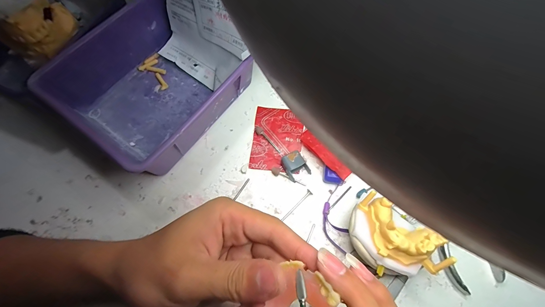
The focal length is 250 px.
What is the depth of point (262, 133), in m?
0.292
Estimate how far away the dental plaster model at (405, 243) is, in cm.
21.0
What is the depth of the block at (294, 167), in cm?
27.8
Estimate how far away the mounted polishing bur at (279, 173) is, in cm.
27.8
